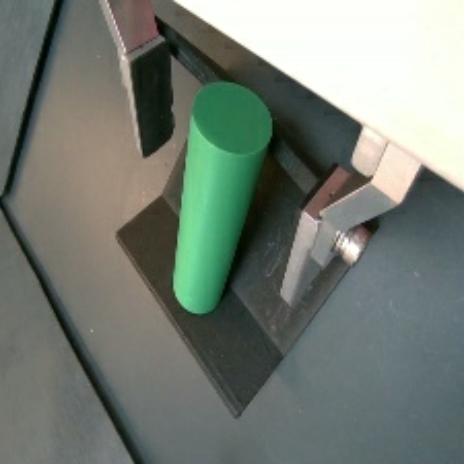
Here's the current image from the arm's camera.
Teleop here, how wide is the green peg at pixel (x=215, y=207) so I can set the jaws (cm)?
~3.0 centimetres
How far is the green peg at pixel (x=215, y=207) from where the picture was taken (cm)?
~13.6 centimetres
